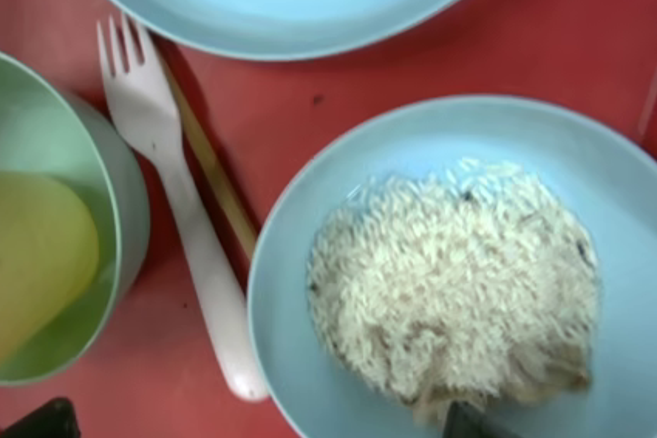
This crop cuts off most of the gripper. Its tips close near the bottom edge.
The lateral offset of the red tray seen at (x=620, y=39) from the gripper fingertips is 11.0 centimetres to the right.
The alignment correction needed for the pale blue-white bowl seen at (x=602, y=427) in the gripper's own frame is 9.9 centimetres to the right and 3.8 centimetres down.
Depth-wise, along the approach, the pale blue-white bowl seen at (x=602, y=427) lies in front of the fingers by 3.7 centimetres.
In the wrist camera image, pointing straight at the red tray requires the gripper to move up.
